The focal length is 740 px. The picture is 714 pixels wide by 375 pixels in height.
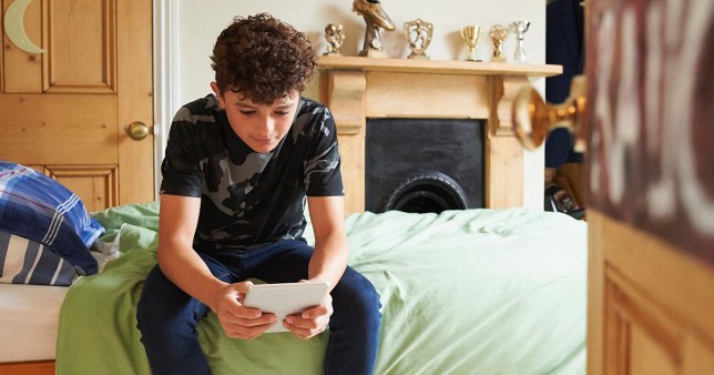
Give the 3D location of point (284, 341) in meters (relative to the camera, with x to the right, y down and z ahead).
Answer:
(-0.12, 0.26, 1.25)

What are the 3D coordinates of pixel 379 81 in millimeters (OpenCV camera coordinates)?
(99, -462, 3232)

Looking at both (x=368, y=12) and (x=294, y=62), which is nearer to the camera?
(x=294, y=62)

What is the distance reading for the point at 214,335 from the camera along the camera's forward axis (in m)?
1.25

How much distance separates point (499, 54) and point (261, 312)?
247cm

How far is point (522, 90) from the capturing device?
0.40 m

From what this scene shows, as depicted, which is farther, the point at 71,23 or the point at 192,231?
the point at 71,23

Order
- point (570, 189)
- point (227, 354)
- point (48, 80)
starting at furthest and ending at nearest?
point (570, 189) > point (48, 80) > point (227, 354)

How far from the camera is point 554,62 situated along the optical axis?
3.76 meters

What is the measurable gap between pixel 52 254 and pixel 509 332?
35.9 inches

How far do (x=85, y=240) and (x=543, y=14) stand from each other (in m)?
2.47

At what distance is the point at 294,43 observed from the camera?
1.30m

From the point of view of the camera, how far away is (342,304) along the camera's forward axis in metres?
1.23

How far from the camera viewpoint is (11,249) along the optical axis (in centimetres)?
146

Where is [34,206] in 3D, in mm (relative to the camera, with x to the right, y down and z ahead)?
(-669, 40, 1540)

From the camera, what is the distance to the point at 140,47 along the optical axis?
2959 mm

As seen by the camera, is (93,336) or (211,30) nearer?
(93,336)

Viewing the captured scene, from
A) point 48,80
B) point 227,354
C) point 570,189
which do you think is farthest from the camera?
point 570,189

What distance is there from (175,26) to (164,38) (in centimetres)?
7

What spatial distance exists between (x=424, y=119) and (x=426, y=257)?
1.80m

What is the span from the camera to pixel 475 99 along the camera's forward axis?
132 inches

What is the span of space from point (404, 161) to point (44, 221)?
79.1 inches

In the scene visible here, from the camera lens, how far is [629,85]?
283 millimetres
